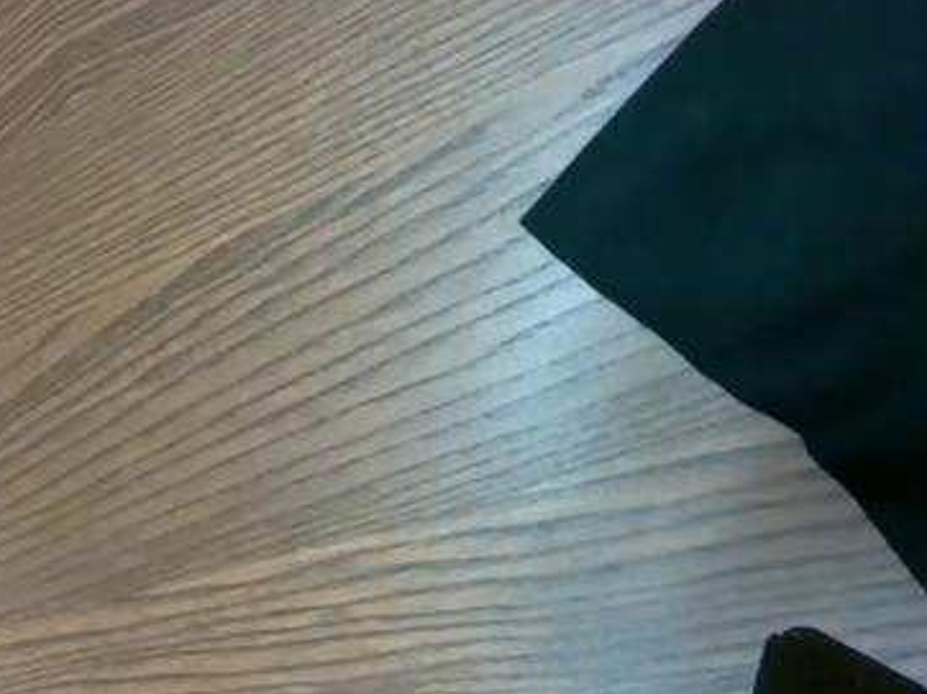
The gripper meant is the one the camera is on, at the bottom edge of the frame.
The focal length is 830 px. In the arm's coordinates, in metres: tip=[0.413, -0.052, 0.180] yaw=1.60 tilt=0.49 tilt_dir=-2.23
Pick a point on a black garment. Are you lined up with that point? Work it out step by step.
Black garment: pixel (843, 203)
Going straight down, the gripper lands at: (591, 407)
Gap right in the picture ~ 0.066 m
Gap up in the picture ~ 0.062 m
Picture right, in the arm's axes = (cos(yaw), sin(yaw)) = (cos(1.60), sin(1.60)) = (-0.029, 1.000)
Picture up, in the arm's axes = (-sin(yaw), cos(yaw)) = (-1.000, -0.029)
Move = gap right * picture right + gap up * picture up = 0.066 * (-0.029, 1.000) + 0.062 * (-1.000, -0.029) = (-0.064, 0.064) m
Goal = tip + move = (0.413, -0.052) + (-0.064, 0.064) = (0.349, 0.012) m
Distance to move = sqrt((-0.064)**2 + 0.064**2) = 0.091 m
Lined up (within 0.02 m)? 0.091 >= 0.02, so no
